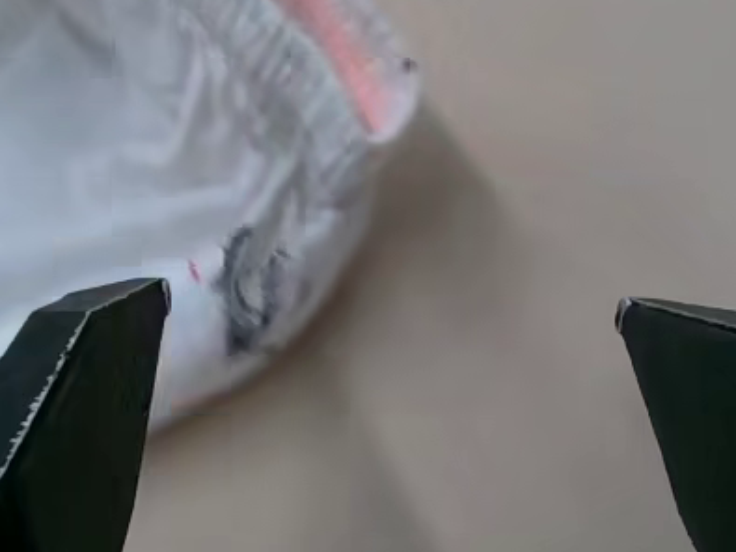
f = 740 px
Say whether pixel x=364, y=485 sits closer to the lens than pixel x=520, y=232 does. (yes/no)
Yes
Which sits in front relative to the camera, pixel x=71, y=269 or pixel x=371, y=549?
Pixel x=371, y=549
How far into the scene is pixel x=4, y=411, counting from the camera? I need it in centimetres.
6.1 centimetres
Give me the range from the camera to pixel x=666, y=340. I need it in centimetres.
9.3 centimetres
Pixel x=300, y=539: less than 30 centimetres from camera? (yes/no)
Yes
